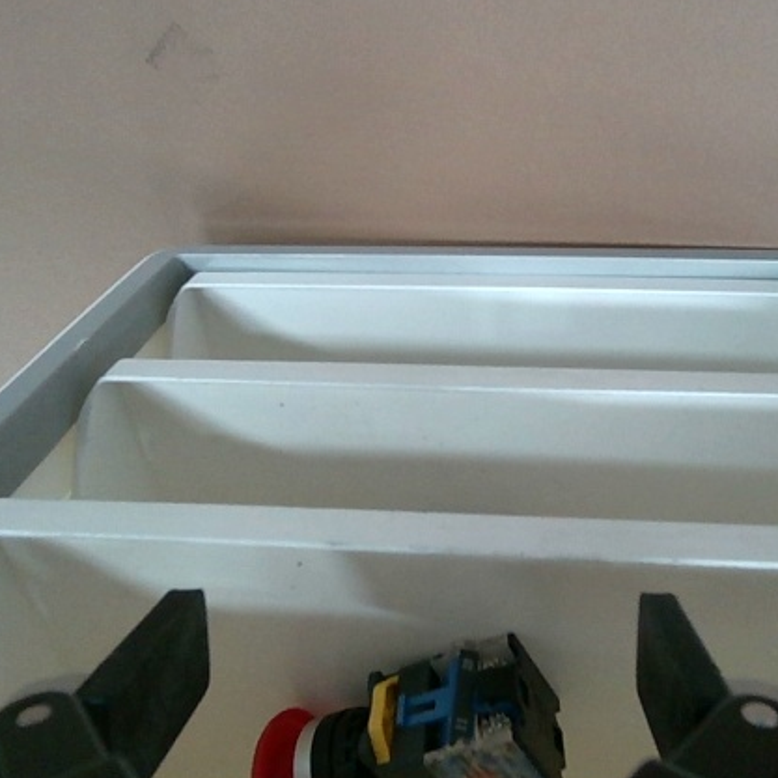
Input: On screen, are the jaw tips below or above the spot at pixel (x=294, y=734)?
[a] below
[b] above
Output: b
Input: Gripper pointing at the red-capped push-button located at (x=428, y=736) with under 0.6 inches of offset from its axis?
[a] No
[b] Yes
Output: a
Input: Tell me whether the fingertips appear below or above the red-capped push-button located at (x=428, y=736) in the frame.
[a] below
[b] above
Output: b
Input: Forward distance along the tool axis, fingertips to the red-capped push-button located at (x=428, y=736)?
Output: 0.4 inches
